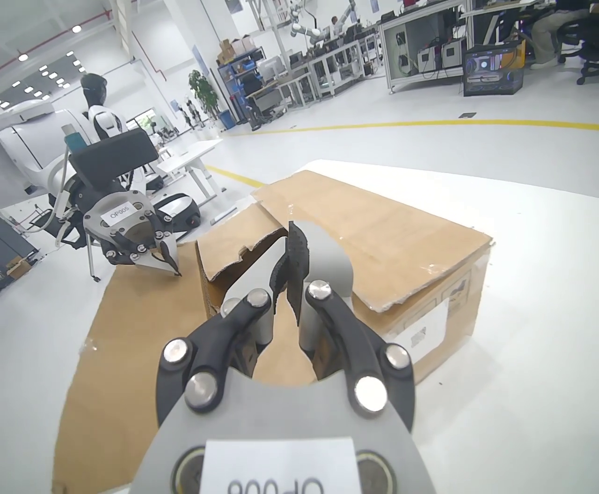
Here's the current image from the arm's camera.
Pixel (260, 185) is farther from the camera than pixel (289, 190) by 219 cm.
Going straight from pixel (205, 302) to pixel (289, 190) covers 20 cm.
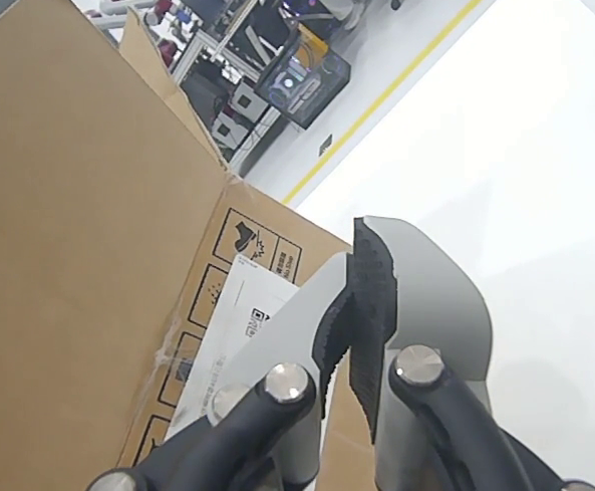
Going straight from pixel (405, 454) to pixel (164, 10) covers 343 cm.
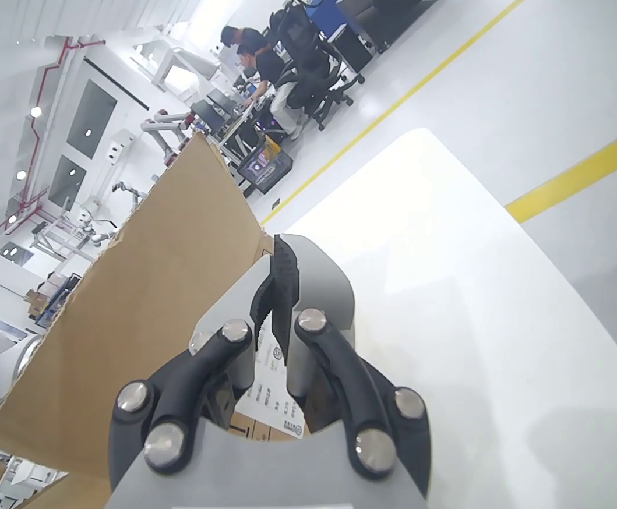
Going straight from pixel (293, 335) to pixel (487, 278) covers 30 cm.
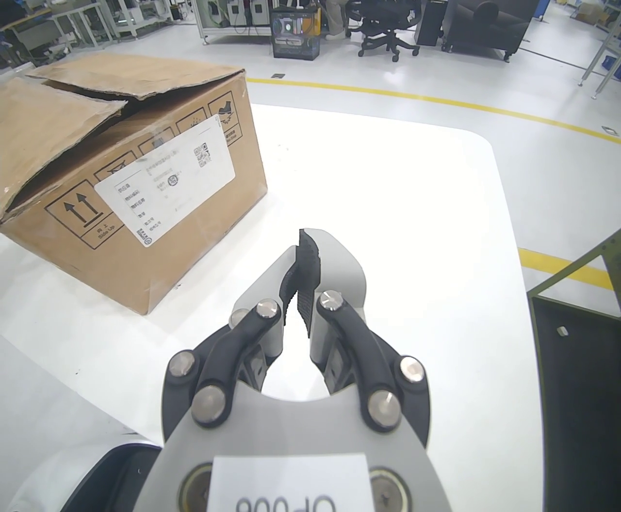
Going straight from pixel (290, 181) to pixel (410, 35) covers 375 cm.
